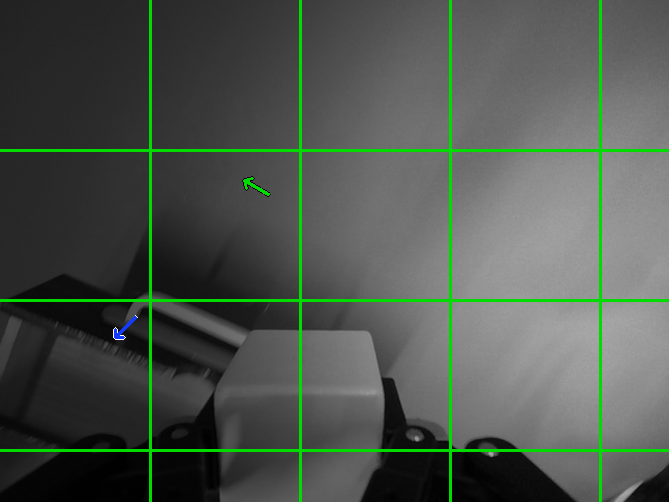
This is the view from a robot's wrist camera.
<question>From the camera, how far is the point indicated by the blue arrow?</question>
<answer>~33.2 cm</answer>
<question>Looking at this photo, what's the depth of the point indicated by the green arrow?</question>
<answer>~47.5 cm</answer>
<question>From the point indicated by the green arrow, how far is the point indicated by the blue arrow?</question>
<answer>~22.3 cm</answer>
